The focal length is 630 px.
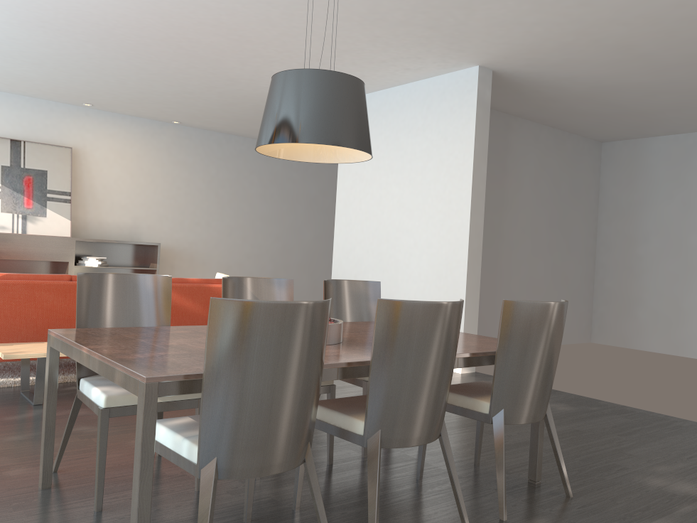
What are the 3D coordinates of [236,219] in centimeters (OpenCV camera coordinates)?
(-200, -74, 1117)

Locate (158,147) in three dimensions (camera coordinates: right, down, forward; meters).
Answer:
(-3.09, -1.86, 10.23)

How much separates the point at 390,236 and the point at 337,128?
459cm

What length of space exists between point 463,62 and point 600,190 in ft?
15.2

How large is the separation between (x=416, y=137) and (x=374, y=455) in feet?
16.9

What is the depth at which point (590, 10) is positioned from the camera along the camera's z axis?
4.90 metres

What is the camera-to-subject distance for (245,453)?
2016 mm

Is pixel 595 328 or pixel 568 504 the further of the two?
pixel 595 328

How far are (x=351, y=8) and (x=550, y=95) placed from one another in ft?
10.7

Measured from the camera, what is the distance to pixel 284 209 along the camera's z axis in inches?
465

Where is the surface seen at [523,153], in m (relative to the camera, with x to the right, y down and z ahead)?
(2.40, -1.49, 8.65)

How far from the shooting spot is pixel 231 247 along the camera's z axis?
11.1 metres

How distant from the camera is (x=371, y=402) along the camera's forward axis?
2.43 metres

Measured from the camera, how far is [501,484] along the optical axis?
112 inches

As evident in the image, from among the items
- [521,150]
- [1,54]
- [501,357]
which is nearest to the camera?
[501,357]

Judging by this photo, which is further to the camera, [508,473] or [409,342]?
[508,473]

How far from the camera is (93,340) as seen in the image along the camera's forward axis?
2607 mm

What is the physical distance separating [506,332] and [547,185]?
21.9 feet

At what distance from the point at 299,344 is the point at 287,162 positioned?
10.0m

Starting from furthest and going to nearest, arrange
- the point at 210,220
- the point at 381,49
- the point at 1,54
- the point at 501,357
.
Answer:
the point at 210,220
the point at 1,54
the point at 381,49
the point at 501,357

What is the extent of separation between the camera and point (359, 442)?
2476mm

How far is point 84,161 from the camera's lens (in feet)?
31.2

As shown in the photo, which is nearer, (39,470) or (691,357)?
(39,470)
